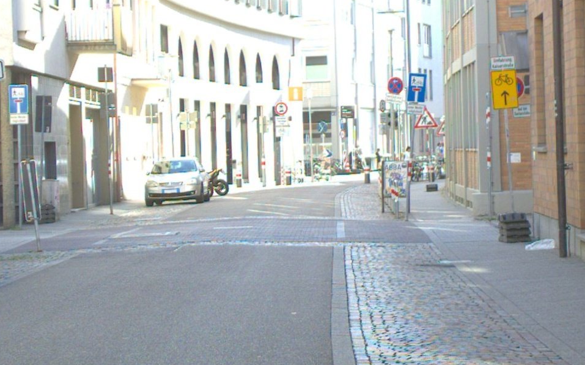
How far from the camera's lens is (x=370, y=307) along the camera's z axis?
2008 centimetres

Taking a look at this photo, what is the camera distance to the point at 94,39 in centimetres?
5519

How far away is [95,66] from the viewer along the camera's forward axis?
5707 centimetres

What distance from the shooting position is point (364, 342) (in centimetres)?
1658

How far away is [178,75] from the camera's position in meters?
71.5

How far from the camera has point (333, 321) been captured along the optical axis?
18.3 meters

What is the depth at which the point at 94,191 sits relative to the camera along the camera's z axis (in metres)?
59.1

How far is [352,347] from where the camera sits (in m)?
16.0
